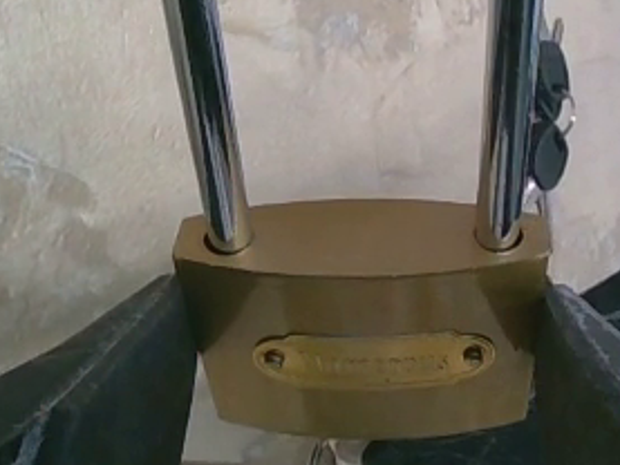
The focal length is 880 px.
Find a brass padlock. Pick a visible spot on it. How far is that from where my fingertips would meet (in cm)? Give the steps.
Where the fingertips would meet: at (364, 309), depth ~ 14.8 cm
Brass padlock: at (350, 316), depth ~ 13.3 cm
Forward = object depth - fingertip depth = 13.3 - 14.8 = -1.5 cm
Right of the fingertips ~ -0.1 cm
Down from the fingertips ~ -0.2 cm
Straight-line distance = sqrt(forward**2 + right**2 + down**2) = sqrt((-1.5)**2 + (-0.1)**2 + (-0.2)**2) = 1.5 cm
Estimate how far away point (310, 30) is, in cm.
25.9
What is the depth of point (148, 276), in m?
0.20
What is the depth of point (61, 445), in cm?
9.2
